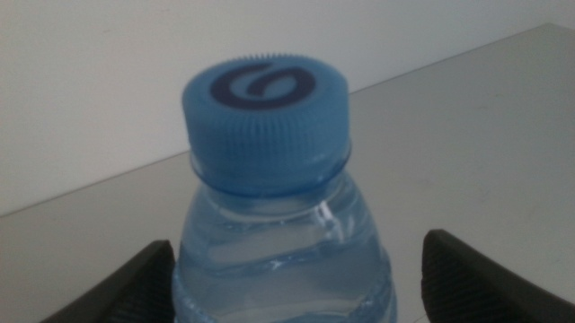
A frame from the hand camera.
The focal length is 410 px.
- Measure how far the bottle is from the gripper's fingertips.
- approx. 14.6 centimetres
